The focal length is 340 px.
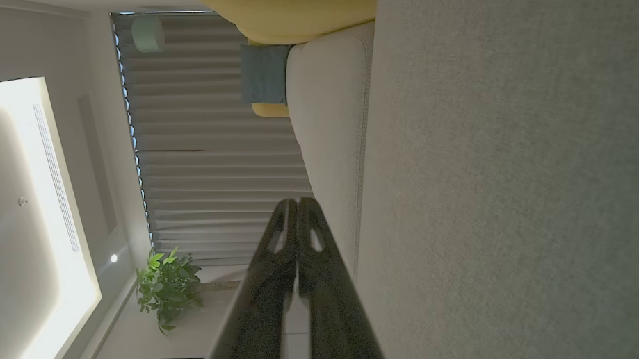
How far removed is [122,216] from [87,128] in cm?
116.4

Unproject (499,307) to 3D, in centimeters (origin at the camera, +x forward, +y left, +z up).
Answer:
(17.9, -9.1, -6.5)

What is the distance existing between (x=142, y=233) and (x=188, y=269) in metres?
1.064

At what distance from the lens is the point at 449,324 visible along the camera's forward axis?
225mm

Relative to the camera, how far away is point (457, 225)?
0.696 ft

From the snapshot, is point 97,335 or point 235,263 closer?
point 97,335

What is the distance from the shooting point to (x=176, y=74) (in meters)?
3.569

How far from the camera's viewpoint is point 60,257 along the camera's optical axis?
300.6 cm

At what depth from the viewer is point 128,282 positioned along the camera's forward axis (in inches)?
157.32

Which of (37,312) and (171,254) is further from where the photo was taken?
(171,254)

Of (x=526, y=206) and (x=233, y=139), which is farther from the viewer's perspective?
(x=233, y=139)

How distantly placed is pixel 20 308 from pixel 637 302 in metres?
3.592

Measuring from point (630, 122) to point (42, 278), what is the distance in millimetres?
3797

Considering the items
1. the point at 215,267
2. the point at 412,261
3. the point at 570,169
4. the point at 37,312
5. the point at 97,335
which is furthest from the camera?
the point at 215,267

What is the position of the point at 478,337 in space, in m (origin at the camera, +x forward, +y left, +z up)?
(0.196, -0.089, -0.089)

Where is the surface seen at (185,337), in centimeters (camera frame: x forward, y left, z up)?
(325.8, 131.4, -155.7)

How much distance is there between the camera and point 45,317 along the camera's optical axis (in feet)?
9.229

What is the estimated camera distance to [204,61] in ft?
11.665

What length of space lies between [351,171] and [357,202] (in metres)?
0.061

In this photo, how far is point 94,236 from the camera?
3.474 meters

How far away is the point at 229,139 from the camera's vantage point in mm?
3861

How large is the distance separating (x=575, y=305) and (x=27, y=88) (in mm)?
3512

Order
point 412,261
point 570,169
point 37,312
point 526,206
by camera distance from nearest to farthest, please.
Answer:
point 570,169 < point 526,206 < point 412,261 < point 37,312
